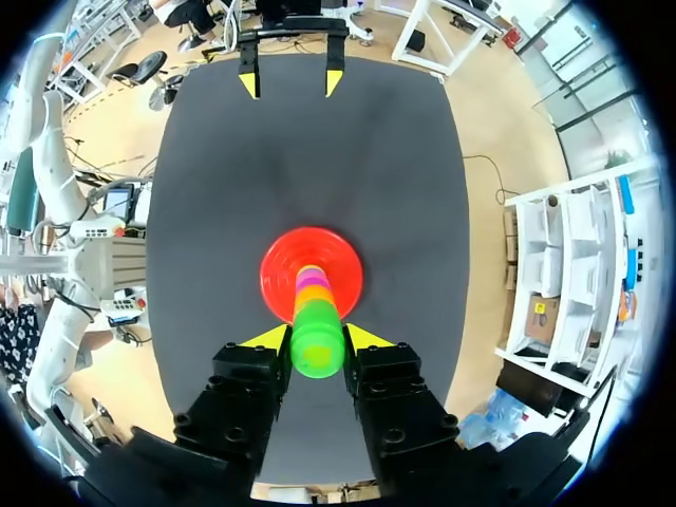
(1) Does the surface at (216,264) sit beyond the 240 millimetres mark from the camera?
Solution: yes
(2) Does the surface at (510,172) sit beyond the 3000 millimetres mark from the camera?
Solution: no
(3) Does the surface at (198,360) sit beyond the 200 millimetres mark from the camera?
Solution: yes
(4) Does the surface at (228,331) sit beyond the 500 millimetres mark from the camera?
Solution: no
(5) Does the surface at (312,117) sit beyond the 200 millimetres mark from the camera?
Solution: yes
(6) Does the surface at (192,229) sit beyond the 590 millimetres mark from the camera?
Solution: no
